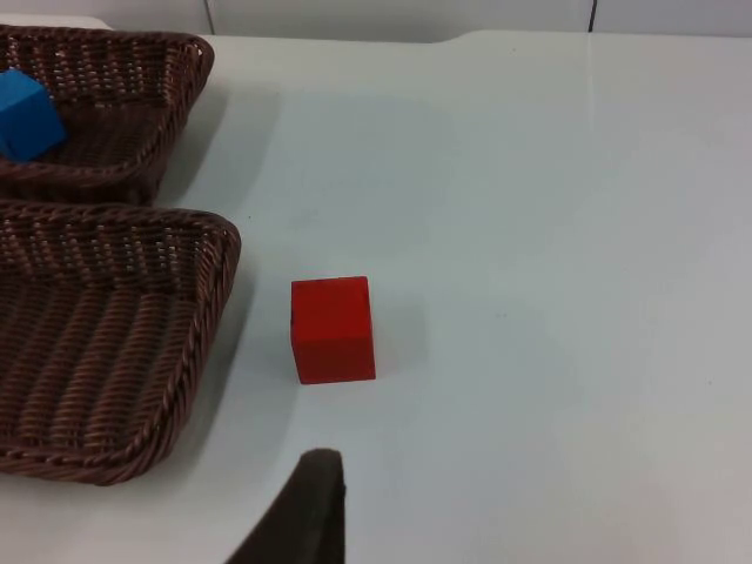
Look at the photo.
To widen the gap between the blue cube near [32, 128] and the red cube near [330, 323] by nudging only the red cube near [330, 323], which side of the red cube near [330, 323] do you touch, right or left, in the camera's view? left
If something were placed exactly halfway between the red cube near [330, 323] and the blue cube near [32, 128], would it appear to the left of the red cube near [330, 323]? yes
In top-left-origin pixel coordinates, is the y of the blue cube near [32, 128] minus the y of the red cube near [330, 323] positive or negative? negative
